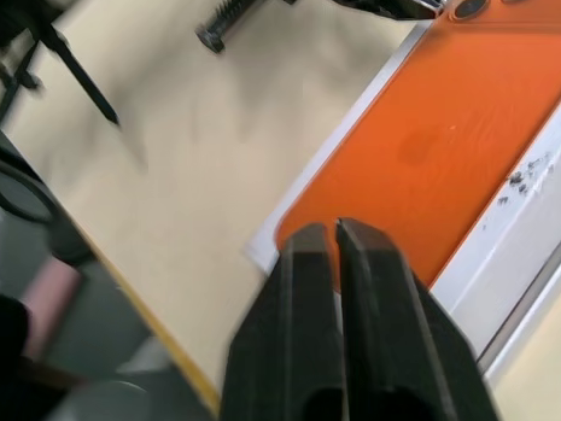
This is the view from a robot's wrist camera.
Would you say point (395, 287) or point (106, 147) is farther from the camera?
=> point (106, 147)
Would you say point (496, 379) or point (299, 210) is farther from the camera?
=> point (299, 210)
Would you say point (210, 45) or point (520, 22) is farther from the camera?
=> point (210, 45)
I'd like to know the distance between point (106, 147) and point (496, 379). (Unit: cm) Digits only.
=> 25.7
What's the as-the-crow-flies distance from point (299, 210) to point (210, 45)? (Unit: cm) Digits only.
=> 7.9
